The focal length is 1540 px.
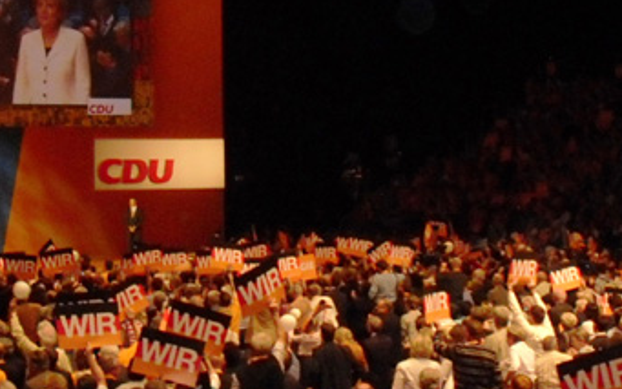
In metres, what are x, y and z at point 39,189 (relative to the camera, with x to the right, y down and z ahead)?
(-5.26, -0.10, 29.82)

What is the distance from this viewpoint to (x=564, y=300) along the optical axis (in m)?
15.7

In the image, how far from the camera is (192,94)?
3077 centimetres

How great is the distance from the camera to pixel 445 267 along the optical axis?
721 inches

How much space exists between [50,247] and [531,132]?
12.7m

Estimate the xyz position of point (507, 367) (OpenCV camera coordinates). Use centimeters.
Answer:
(155, 136, 1210)

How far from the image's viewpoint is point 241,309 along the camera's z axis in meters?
14.6

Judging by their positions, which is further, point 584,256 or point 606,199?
point 606,199

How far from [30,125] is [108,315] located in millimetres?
16182

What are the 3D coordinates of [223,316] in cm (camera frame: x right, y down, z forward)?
(-66, 92, 1161)

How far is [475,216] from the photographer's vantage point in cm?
2908

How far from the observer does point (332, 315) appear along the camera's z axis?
14887mm

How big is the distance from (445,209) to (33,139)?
317 inches

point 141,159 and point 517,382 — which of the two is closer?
point 517,382

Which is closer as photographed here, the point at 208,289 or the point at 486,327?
the point at 486,327

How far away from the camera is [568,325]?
511 inches

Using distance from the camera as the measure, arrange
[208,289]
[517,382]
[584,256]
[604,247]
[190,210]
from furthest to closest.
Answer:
1. [190,210]
2. [604,247]
3. [584,256]
4. [208,289]
5. [517,382]

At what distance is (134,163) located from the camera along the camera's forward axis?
96.0ft

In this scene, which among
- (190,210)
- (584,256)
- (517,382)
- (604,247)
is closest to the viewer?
(517,382)

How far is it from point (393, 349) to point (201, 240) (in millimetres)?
17667

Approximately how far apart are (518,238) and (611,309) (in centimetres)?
846

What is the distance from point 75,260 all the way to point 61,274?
1.71 m

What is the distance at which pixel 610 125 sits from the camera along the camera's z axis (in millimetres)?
29412
